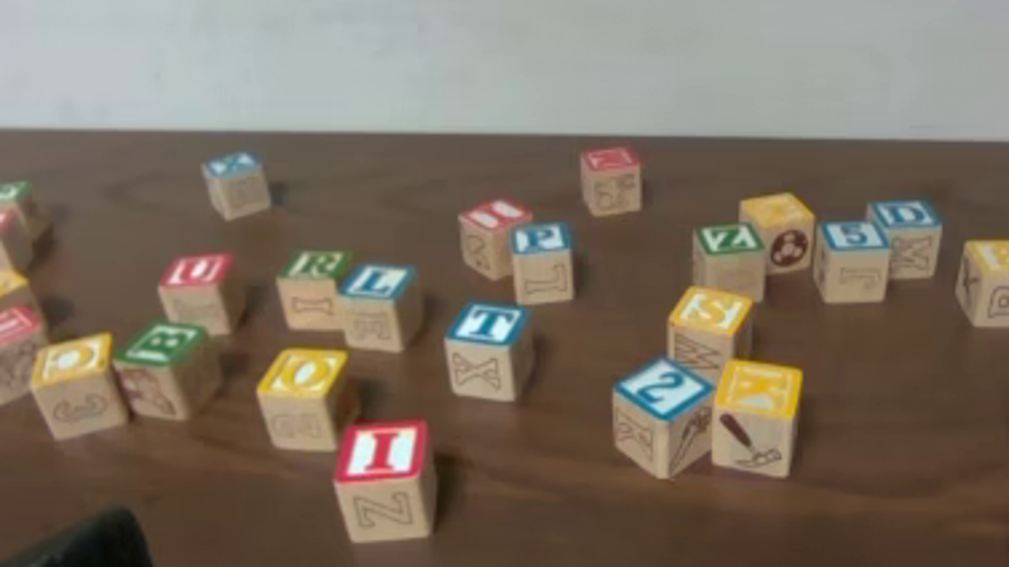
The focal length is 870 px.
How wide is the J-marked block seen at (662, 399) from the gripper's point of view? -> 3.6 cm.
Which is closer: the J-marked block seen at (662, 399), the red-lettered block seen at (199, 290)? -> The J-marked block.
